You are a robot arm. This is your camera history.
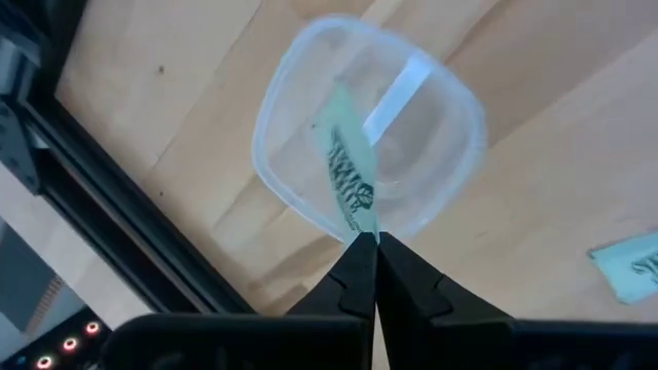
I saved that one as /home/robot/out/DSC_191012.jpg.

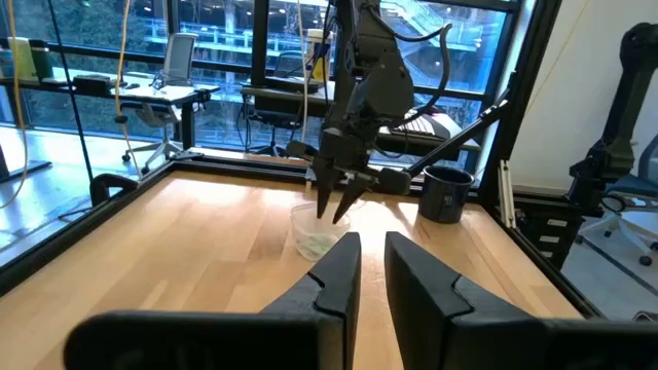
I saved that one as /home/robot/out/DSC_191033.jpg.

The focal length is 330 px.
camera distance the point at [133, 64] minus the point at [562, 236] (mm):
2141
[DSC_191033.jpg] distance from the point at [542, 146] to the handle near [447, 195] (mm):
2920
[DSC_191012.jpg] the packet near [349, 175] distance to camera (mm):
117
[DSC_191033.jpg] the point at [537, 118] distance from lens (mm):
2907
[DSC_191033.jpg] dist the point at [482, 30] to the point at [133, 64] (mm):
3174
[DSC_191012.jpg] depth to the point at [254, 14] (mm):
192
